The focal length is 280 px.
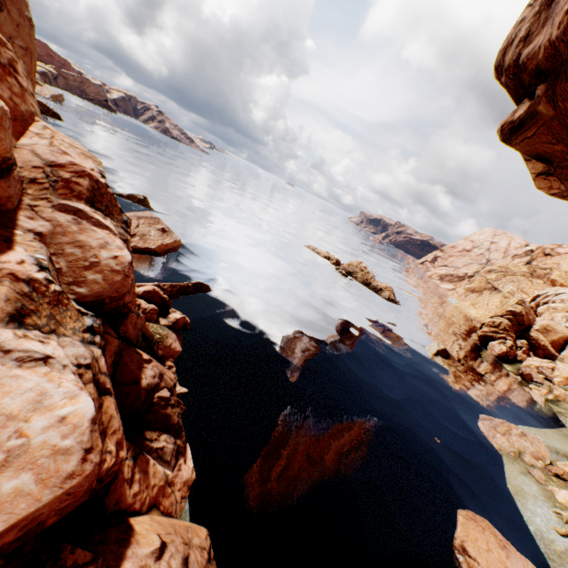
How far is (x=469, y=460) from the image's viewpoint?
49.9 ft

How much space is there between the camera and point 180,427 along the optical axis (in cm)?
885

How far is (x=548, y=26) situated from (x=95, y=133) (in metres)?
63.4

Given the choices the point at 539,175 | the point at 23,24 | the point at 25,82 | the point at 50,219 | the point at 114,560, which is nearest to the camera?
the point at 114,560

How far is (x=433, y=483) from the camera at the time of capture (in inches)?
492

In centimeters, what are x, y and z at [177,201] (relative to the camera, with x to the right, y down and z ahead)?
(-1349, -1056, 3612)

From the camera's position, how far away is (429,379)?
2227 centimetres

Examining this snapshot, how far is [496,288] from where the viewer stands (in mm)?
68625

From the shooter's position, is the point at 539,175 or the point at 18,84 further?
the point at 539,175

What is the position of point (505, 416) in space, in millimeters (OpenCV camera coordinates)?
(17531, 10504, 22484)

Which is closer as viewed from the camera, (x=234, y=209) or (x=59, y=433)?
(x=59, y=433)

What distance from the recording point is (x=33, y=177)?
6770 mm

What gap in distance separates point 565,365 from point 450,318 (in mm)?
16222

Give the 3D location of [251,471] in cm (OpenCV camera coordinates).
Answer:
(-106, 611, 925)

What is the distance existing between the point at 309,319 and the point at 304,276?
10495 millimetres

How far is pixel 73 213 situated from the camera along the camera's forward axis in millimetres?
6977

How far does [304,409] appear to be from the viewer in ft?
42.5

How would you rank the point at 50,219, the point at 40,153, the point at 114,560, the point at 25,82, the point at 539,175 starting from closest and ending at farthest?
the point at 114,560, the point at 50,219, the point at 40,153, the point at 25,82, the point at 539,175

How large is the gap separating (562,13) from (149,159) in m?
57.4

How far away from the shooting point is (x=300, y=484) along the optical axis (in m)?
9.62

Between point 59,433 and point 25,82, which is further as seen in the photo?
point 25,82

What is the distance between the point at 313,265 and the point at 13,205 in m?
33.6

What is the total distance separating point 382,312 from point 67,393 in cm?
3256
